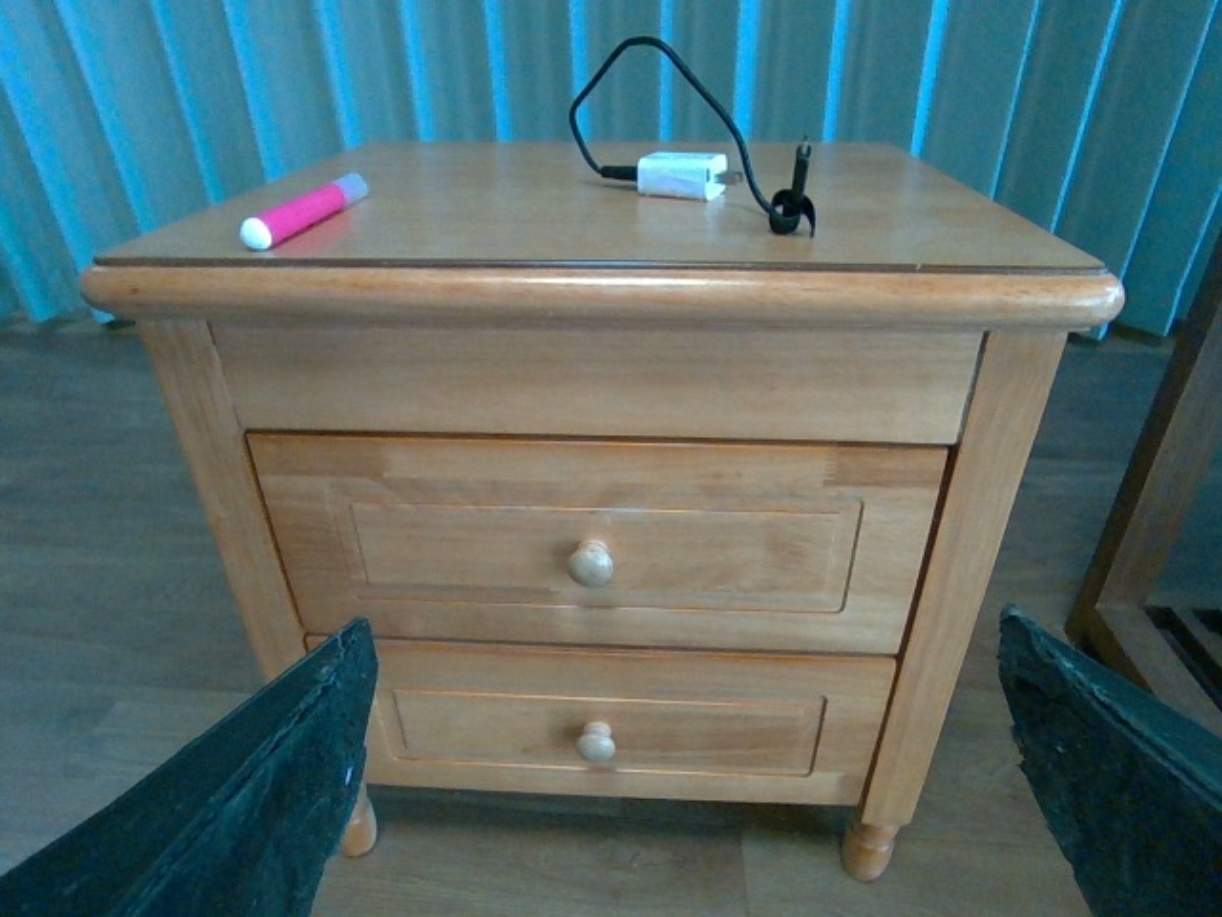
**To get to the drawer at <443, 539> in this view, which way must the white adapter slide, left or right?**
left

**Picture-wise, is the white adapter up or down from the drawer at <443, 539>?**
up

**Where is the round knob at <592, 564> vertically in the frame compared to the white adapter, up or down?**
down

